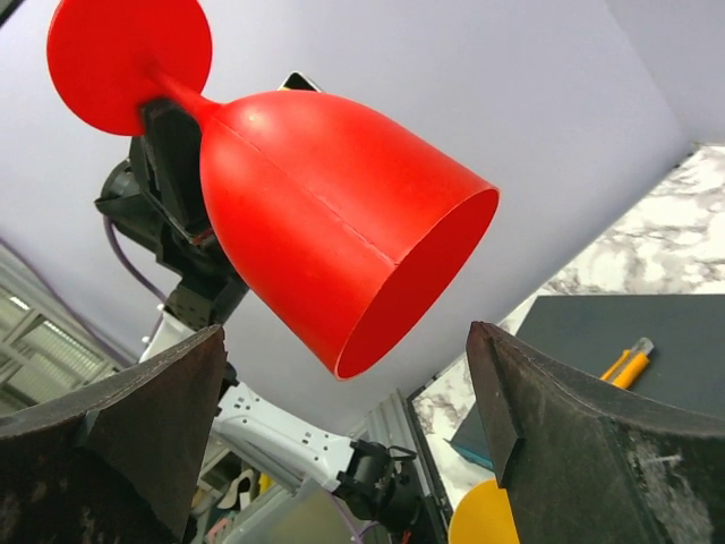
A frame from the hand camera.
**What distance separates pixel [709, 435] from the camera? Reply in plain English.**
From the viewpoint of this photo, pixel [709, 435] is 1.8 inches away.

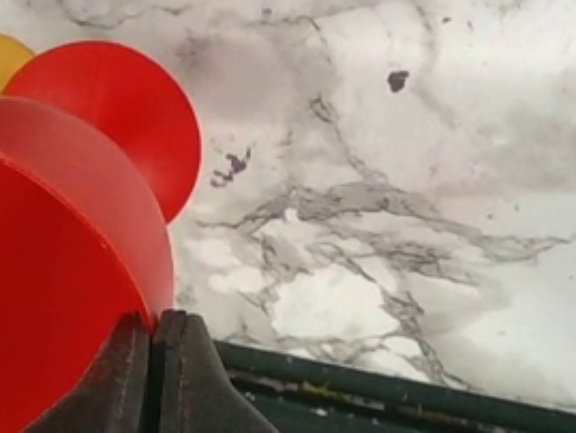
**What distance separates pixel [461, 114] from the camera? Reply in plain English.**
From the viewpoint of this photo, pixel [461, 114] is 13.9 inches away.

